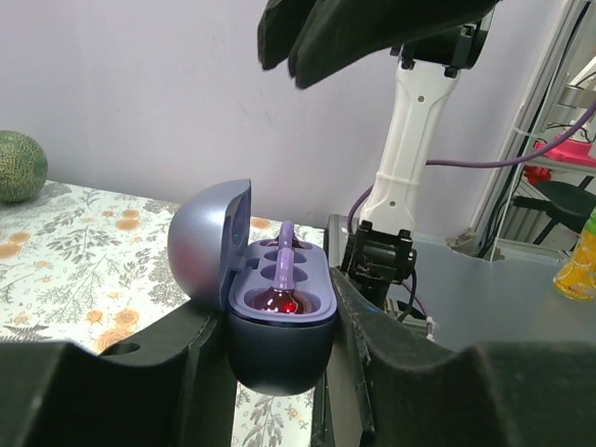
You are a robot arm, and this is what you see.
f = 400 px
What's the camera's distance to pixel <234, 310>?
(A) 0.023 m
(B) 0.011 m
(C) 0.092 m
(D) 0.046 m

C

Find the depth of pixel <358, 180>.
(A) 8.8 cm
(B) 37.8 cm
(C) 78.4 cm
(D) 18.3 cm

C

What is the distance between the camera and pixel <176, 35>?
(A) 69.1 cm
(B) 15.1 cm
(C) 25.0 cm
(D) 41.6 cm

A

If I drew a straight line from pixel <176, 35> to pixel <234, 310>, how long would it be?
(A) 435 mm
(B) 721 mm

B

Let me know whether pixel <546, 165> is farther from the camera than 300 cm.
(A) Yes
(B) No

B

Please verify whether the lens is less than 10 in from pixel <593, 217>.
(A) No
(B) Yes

A

